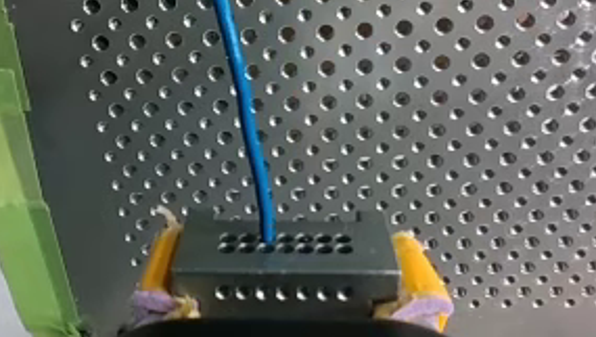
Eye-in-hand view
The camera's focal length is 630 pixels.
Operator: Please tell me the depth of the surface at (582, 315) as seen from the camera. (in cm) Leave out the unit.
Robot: 42.3
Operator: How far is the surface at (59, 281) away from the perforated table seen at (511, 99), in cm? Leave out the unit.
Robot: 31.0
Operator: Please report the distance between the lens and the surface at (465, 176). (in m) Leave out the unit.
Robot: 0.370
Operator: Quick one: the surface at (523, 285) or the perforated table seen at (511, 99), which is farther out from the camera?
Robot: surface at (523, 285)
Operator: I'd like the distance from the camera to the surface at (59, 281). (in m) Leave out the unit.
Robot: 0.424
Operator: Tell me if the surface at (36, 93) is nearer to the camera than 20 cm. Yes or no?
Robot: no
